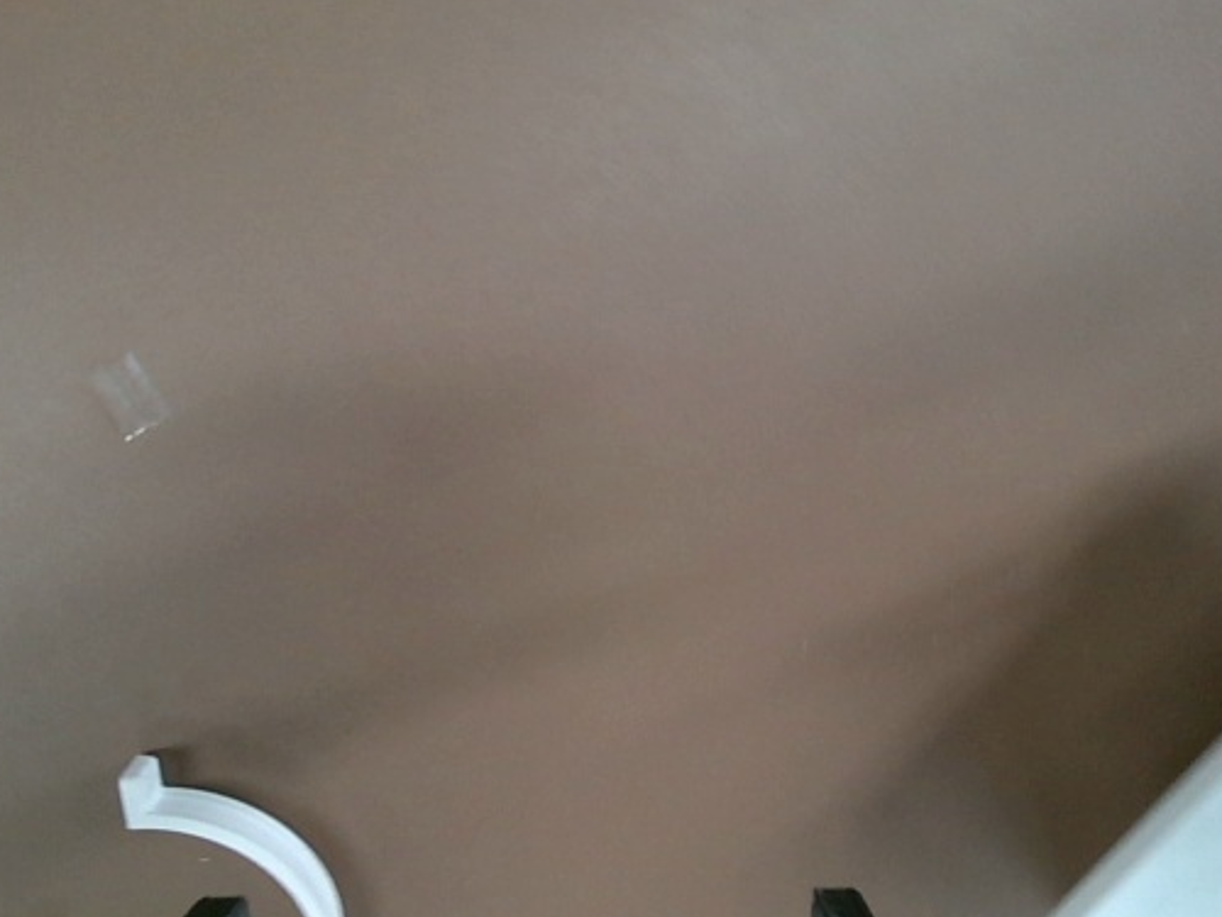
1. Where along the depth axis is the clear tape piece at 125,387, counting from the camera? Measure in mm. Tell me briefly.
386 mm from the camera.
